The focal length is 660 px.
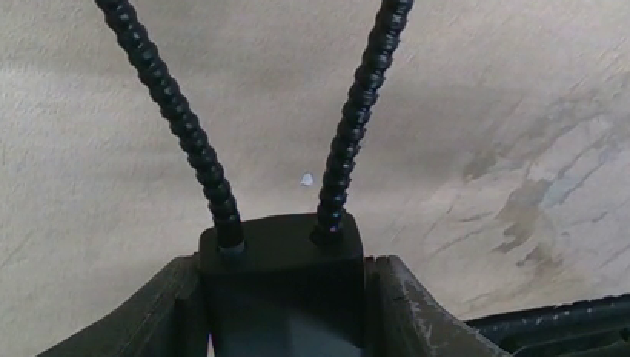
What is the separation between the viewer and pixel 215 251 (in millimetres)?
134

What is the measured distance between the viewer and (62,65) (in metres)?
0.167

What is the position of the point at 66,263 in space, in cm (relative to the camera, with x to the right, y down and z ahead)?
(-7.8, 2.7, 21.1)

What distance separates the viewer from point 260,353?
0.456ft

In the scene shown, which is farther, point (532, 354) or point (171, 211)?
point (532, 354)

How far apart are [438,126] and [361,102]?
0.134 m

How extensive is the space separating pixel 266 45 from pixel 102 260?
90mm

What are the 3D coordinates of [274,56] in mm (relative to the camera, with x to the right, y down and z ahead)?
(-12, -36, 193)

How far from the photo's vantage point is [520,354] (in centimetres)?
39.5

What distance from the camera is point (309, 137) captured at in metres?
0.220

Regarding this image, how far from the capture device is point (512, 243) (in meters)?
0.326

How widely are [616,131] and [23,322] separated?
0.845 ft

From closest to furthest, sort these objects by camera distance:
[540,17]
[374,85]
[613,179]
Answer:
[374,85], [540,17], [613,179]

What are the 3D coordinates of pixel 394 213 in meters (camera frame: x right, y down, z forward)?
(0.032, 0.014, 0.268)

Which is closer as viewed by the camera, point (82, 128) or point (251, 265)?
point (251, 265)

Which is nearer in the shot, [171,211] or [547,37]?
[171,211]

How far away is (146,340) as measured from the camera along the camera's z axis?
94mm

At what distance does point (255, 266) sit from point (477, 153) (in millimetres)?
158

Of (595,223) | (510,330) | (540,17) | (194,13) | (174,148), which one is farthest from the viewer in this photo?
(510,330)

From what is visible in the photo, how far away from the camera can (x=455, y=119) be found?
24.6 cm

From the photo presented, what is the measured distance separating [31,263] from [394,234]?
141 mm

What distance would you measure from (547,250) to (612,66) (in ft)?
0.377

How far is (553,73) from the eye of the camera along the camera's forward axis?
0.830ft
